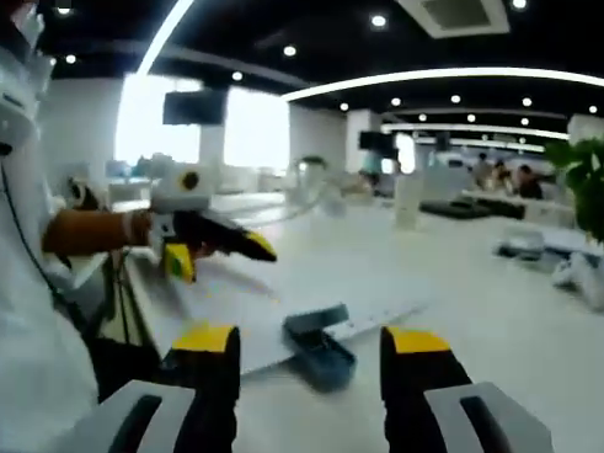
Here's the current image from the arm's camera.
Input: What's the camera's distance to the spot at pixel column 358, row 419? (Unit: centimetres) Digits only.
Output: 12.3
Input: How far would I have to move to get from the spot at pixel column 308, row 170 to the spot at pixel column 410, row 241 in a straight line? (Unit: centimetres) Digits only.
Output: 52.1
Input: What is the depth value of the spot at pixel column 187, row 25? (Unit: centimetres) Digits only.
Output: 265.7
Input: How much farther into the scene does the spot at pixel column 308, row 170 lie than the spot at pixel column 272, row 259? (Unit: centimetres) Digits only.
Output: 65.2
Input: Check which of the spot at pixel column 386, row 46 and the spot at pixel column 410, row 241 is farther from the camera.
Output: spot at pixel column 386, row 46
